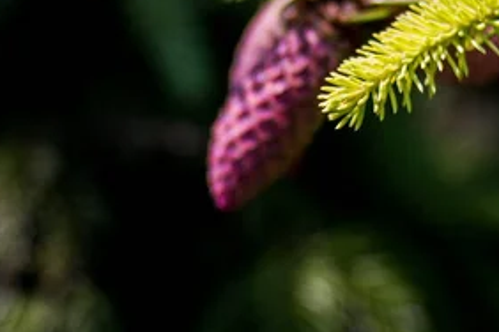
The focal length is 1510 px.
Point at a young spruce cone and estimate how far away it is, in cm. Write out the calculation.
Position in the image: (269, 103)
Edge pixels: (225, 211), (305, 20)
Apparent size = √((305 − 225)² + (211 − 20)²) = 207 px
Real size ≈ 3.9 cm
Distance from the camera = focal length × real size ÷ apparent size = 1510 × 3.9 ÷ 207 = 28.4 cm
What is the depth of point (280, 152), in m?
0.280
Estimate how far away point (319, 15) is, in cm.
28.9
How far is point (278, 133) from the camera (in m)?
0.279
